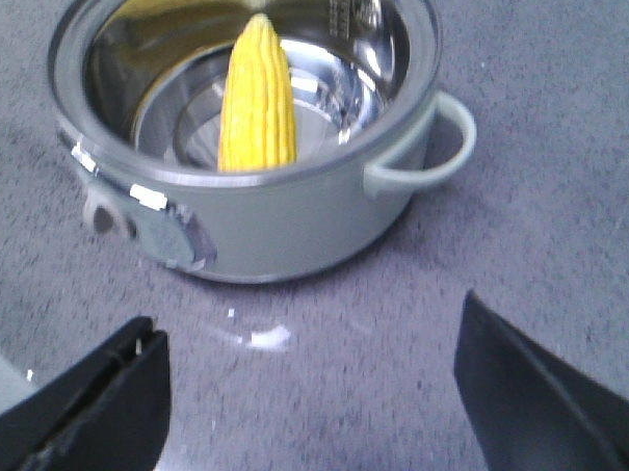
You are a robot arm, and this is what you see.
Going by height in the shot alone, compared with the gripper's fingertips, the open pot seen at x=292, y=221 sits higher.
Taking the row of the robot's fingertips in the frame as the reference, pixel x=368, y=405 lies below it.
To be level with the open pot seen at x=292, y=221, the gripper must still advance 16.1 cm.
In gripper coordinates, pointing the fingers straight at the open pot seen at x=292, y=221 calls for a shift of 0.8 cm left and 3.4 cm down.
